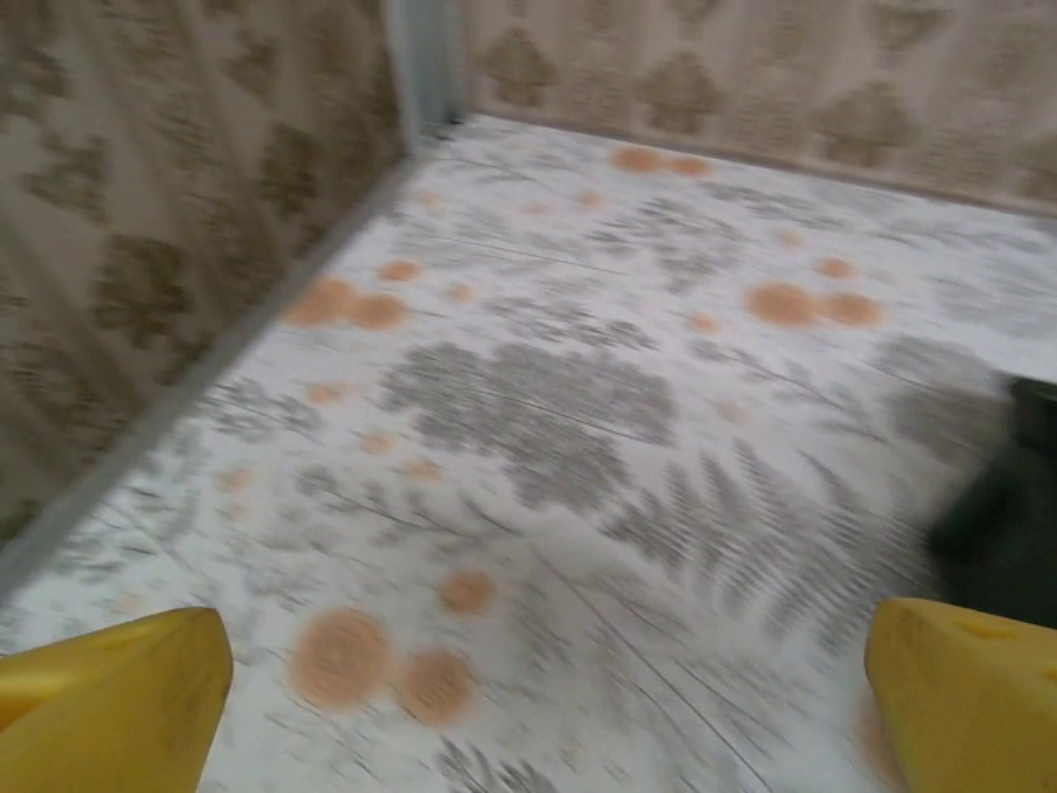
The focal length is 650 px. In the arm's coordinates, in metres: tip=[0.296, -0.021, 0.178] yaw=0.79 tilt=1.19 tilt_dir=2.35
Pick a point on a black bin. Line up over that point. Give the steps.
Black bin: pixel (1006, 529)
Where the gripper would land: below the picture
Offset right in the picture ~ 0.162 m
Offset up in the picture ~ 0.076 m
Picture right, in the arm's axes = (cos(yaw), sin(yaw)) = (cos(0.79), sin(0.79)) = (0.704, 0.710)
Picture up, in the arm's axes = (-sin(yaw), cos(yaw)) = (-0.710, 0.704)
Move = offset right * picture right + offset up * picture up = 0.162 * (0.704, 0.710) + 0.076 * (-0.710, 0.704) = (0.060, 0.169) m
New position = tip + move = (0.296, -0.021) + (0.060, 0.169) = (0.356, 0.148) m
Distance to move = sqrt(0.060**2 + 0.169**2) = 0.179 m
Lined up before moving (within 0.02 m)? 0.179 >= 0.02, so no
